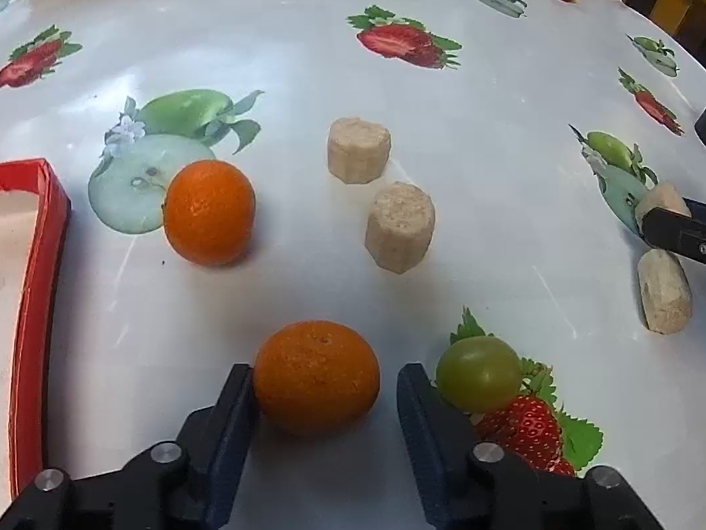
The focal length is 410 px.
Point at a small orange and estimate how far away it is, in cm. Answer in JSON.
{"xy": [315, 369], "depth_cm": 10.4}
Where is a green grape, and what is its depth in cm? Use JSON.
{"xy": [477, 375], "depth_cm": 11.6}
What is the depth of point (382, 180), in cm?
17.5
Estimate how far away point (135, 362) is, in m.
0.127
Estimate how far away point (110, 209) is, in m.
0.156
